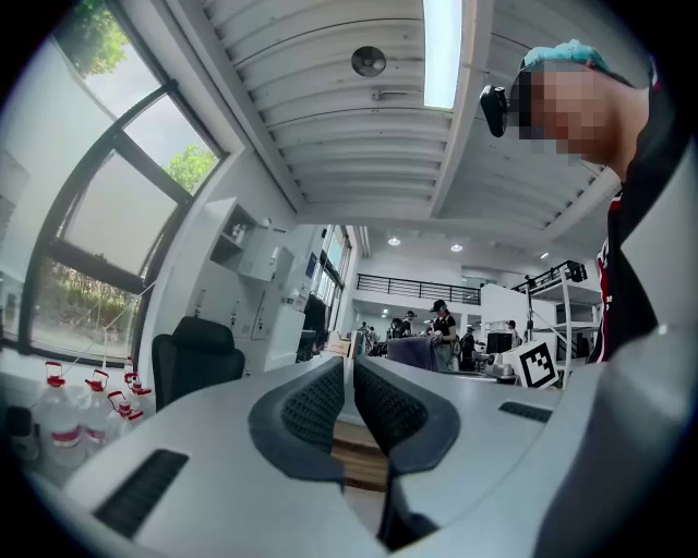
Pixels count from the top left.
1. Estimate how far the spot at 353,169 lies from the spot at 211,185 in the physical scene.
about 1.57 m
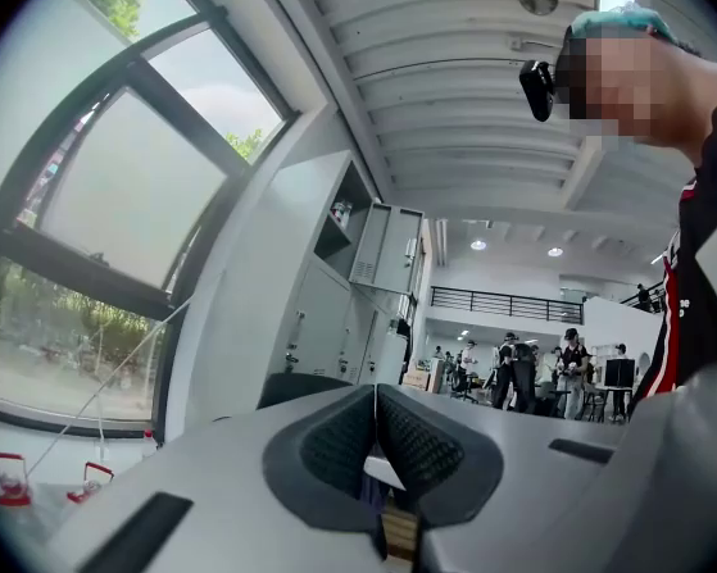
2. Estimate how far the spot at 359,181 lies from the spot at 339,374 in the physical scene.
about 0.85 m
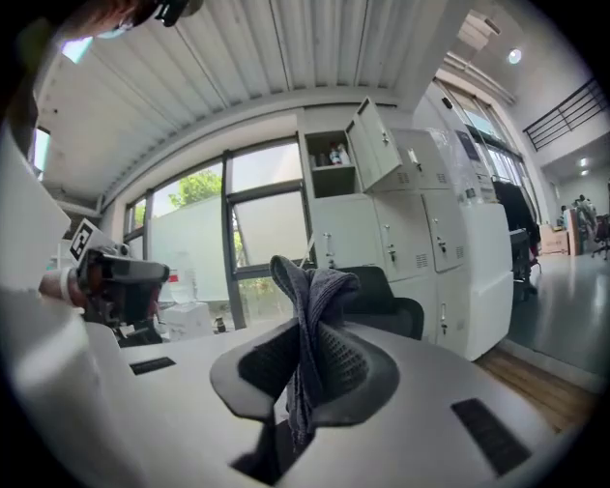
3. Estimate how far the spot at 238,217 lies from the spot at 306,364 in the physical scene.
about 1.77 m
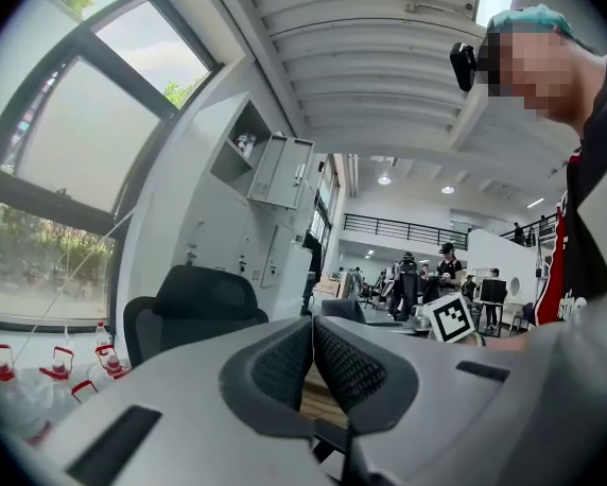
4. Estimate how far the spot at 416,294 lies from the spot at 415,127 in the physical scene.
about 2.11 m
